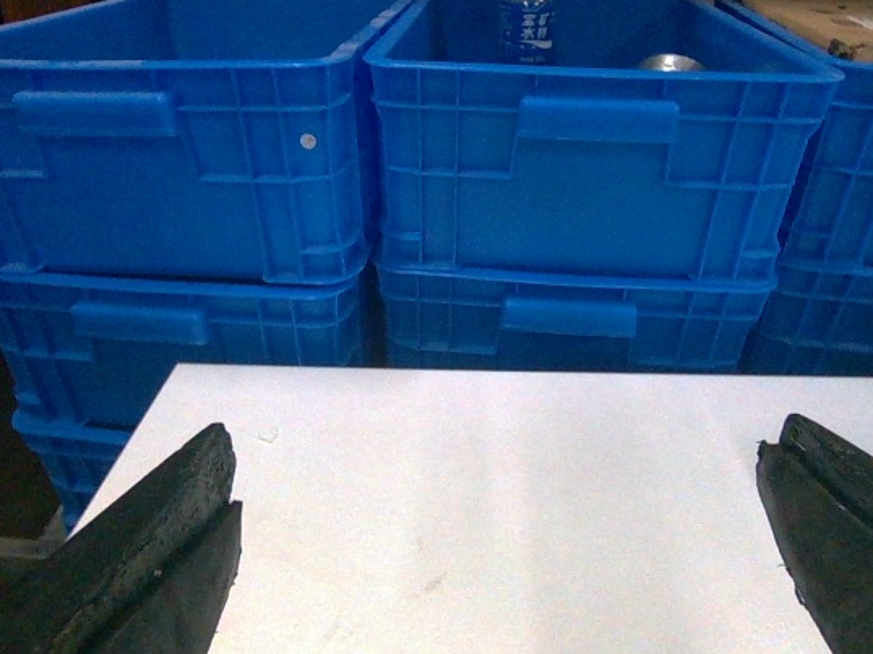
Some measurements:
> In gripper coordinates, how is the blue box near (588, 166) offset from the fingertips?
9.1cm to the right, 9.1cm down, 35.9cm forward.
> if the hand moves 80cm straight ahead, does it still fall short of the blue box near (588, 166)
No.
